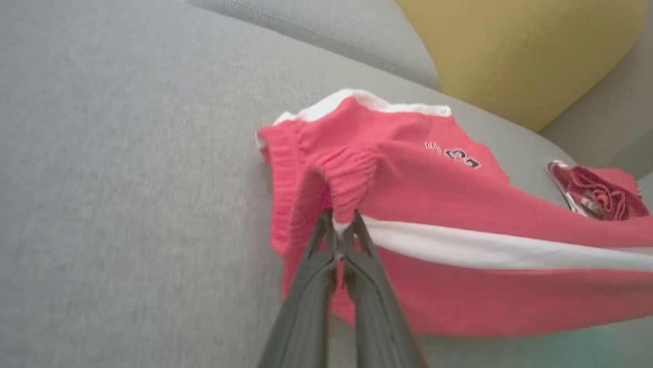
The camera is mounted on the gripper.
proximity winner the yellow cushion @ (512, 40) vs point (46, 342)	point (46, 342)
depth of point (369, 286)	7.0 cm
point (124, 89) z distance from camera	20.5 cm
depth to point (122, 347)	12.3 cm
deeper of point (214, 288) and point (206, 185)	point (206, 185)
